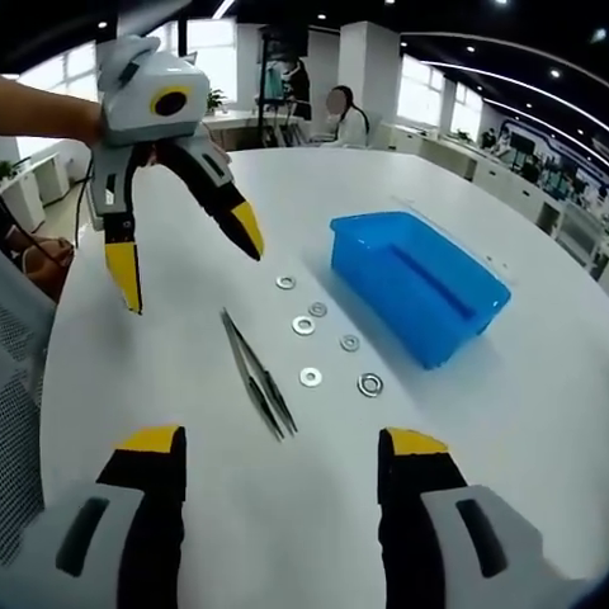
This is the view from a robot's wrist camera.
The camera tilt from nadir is 46°.
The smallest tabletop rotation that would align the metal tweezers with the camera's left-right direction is 57°.
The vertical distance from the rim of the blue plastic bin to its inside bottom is 50 millimetres.
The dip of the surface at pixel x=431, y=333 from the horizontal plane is 89°.
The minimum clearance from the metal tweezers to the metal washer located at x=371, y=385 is 51 millimetres.
